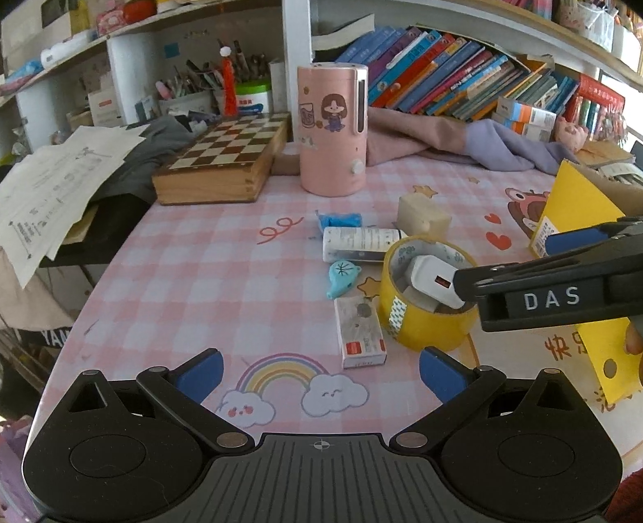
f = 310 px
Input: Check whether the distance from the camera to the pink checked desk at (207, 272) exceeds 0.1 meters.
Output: Yes
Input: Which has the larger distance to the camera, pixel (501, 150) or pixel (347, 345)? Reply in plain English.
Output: Comparing how far pixel (501, 150) and pixel (347, 345) are from the camera, the farther is pixel (501, 150).
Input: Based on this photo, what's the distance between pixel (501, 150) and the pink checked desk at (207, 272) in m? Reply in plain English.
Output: The actual distance between pixel (501, 150) and the pink checked desk at (207, 272) is close to 0.518 meters.
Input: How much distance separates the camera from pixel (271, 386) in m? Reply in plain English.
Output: The camera depth at pixel (271, 386) is 0.199 meters.
